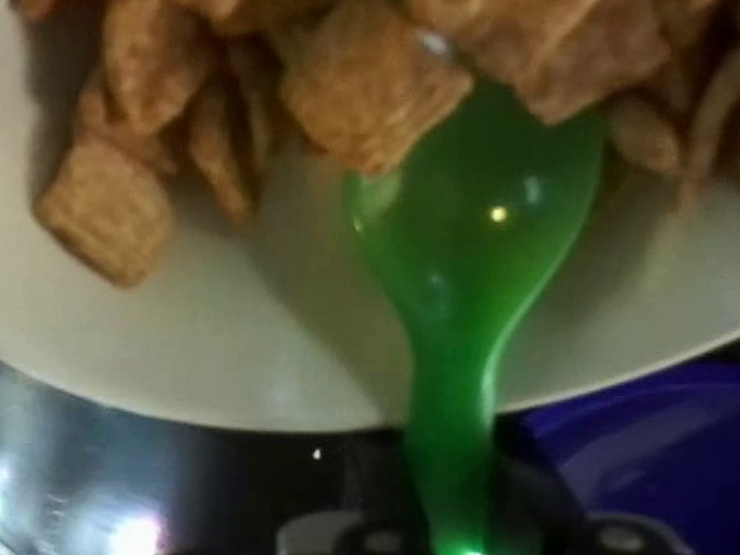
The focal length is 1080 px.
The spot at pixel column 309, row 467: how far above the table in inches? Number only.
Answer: 0.0
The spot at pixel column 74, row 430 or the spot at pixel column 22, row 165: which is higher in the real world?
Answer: spot at pixel column 22, row 165
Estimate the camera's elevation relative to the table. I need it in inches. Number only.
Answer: 6.2
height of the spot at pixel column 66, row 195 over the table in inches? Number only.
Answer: 2.2
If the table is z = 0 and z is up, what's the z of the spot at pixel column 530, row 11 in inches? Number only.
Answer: 2.1
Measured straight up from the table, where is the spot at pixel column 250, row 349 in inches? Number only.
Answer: 2.1
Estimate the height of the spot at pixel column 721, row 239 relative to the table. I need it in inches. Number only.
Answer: 2.0
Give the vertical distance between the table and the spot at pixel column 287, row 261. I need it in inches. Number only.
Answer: 1.6
